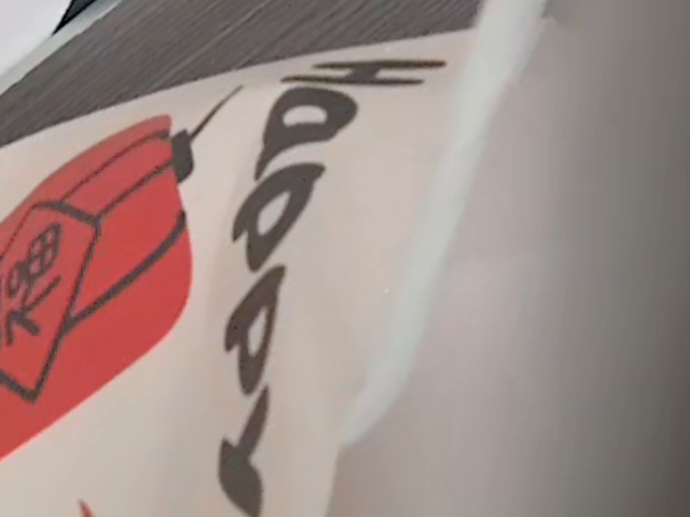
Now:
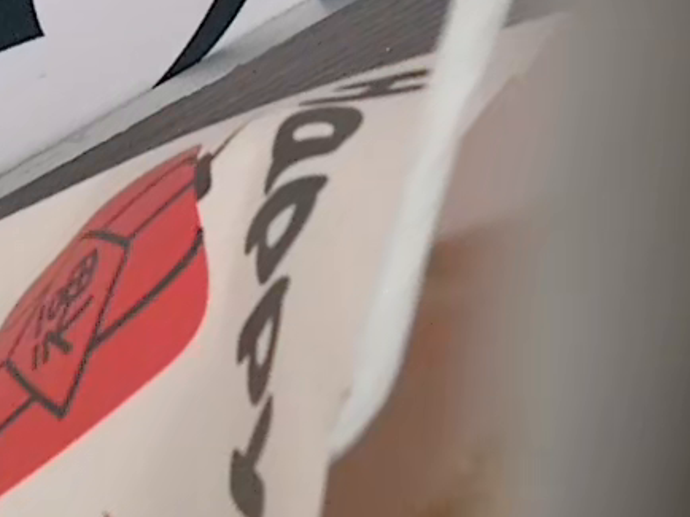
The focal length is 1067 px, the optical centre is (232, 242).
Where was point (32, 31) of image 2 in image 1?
out of view
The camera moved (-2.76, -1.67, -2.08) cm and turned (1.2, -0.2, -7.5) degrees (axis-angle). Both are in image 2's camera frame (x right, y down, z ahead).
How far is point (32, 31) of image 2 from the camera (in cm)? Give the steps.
Match in image 1: out of view, so can't triangulate
Depth by eye ~ 42.0 cm
